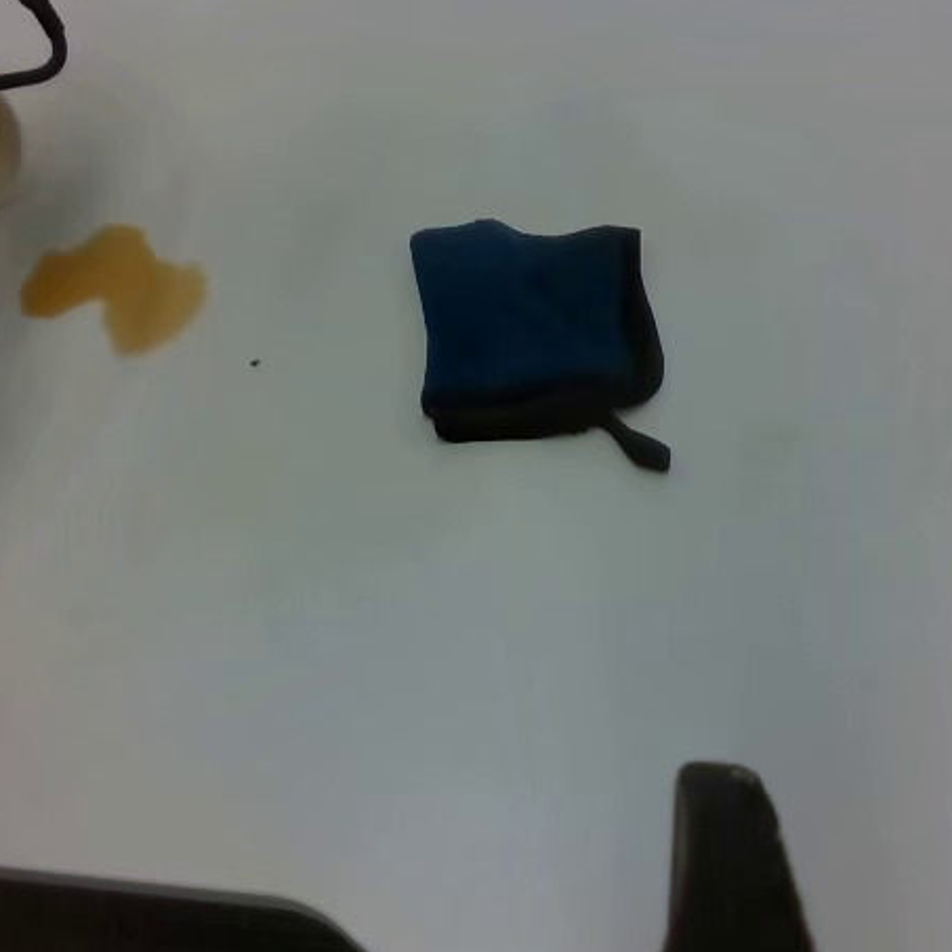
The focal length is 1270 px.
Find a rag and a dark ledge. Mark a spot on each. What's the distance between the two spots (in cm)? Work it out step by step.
Rag: pixel (530, 328), depth ≈ 58.4 cm
Dark ledge: pixel (72, 946), depth ≈ 46.7 cm
Gap across the image ≈ 29.5 cm
Depth gap = 58.4 - 46.7 = 11.7 cm
Total distance = √(gap across the image² + depth gap²) = √(29.5² + 11.7²) = 31.7 cm
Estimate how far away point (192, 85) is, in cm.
70.2
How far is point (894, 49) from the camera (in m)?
0.689
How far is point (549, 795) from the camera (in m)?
0.480
